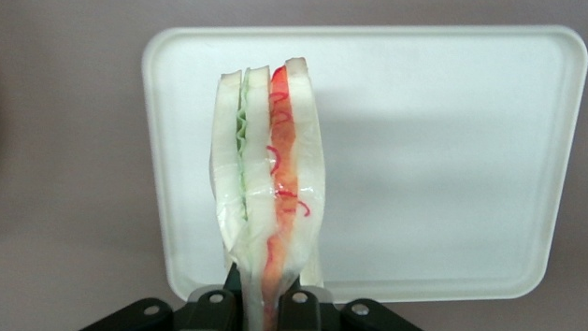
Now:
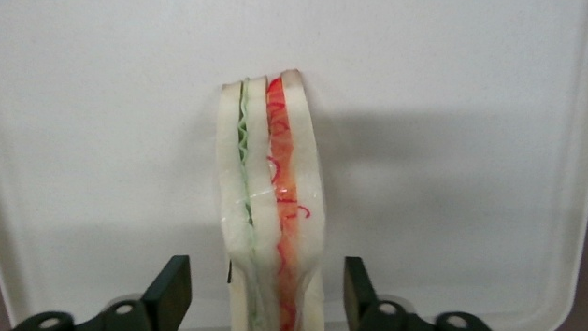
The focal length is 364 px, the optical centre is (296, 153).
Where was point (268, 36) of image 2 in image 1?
[359, 89]
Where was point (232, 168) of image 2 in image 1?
moved
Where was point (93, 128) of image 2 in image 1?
hidden
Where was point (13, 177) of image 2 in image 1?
[181, 172]
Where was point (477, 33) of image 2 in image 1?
[492, 92]
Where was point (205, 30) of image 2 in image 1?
[319, 83]
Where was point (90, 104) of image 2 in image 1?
hidden
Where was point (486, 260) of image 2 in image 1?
[489, 240]
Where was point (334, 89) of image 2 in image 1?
[398, 124]
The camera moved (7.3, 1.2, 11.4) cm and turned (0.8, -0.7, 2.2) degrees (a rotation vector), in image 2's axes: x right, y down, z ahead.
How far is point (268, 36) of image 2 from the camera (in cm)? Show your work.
Match in image 1: (359, 89)
Lens distortion: small
Without the rotation = (359, 89) rotated by (-0.8, 0.7, -2.2) degrees = (361, 92)
Shift in x = 361 - 268 = 93 px
Pixels from centre = 361 - 296 = 65 px
Depth = (focal length * move right - pixels from centre * move ahead) / shift = (364 * 7.3 - 65 * 11.4) / 93 = (2657.2 - 741) / 93 = 1916.2 / 93 = 20.6 cm
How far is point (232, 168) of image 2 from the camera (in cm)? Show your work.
Match in image 1: it moved, so can't triangulate
Estimated depth: about 17.3 cm
